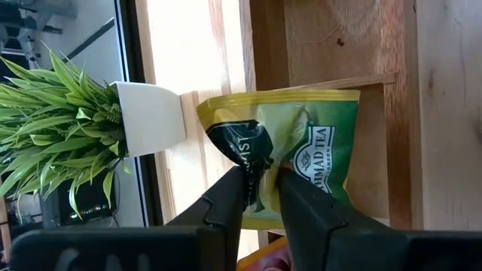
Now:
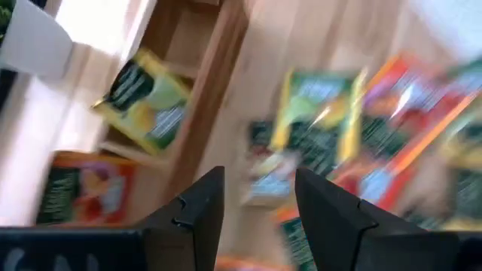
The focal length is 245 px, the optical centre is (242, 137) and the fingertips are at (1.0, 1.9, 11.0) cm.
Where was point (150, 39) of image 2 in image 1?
[263, 58]
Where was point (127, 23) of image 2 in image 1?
[220, 44]
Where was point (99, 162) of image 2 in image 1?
[273, 252]
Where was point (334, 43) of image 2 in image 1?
out of view
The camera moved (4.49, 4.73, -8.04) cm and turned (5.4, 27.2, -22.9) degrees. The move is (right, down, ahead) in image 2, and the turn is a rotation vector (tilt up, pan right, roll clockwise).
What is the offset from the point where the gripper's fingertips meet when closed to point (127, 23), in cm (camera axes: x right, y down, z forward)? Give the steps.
Match in image 1: (220, 44)
Lens distortion: small, but the parallax is too slight for a reliable depth
Depth ≈ 27.9 cm
Right of the camera ≈ -13.3 cm
Down from the camera ≈ -13.2 cm
Offset = (right, down, depth) - fingertips = (-13.3, -13.2, 27.9) - (1.0, 1.9, 11.0) = (-14.3, -15.1, 16.9) cm
Would closing now pinch that exact spot? no
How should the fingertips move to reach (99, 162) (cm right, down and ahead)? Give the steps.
Match in image 1: (273, 252)
Lens distortion: small
With the camera's turn undone = (273, 252) rotated by (-5.4, -27.2, 22.9) degrees = (92, 274)
Disparity in y = 274 - 162 = 112 px
Pixels from centre = 274 - 137 = 137 px
Depth = (focal length * move down - pixels from centre * move ahead) / disparity = (245 * 4.73 - 137 * (-8.04)) / 112 = (1158.85 - (-1101.48)) / 112 = 2260.33 / 112 = 20.2 cm
Right of the camera = (x - centre x) * depth / focal length = (99 - 242) * 20.2 / 245 = -11.8 cm
Down from the camera = (y - centre y) * depth / focal length = (162 - 137) * 20.2 / 245 = 2.1 cm
Offset = (right, down, depth) - fingertips = (-11.8, 2.1, 20.2) - (1.0, 1.9, 11.0) = (-12.8, 0.2, 9.2) cm
Would closing now pinch that exact spot? no
